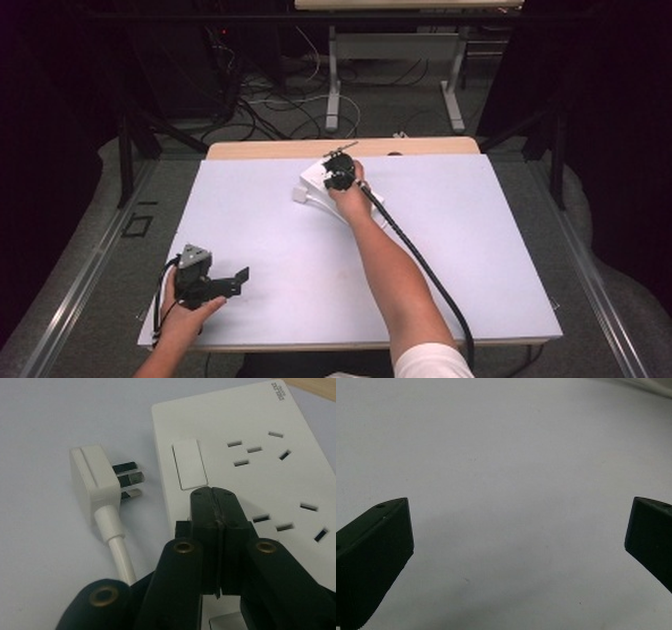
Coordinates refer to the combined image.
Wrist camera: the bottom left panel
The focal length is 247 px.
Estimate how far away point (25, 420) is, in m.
0.187
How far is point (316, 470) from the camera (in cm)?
12.4
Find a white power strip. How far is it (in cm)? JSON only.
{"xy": [266, 488], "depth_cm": 12.2}
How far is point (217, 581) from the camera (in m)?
0.080
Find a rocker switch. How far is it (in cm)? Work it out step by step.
Pixel: (189, 463)
Opposite edges: (176, 467), (201, 461)
Apparent size = sqrt((201 - 176)^2 + (467 - 461)^2) = 26 px
Physical size ≈ 1.4 cm
Depth = focal length * physical size / apparent size = 247 * 1.4 / 26 = 13.3 cm
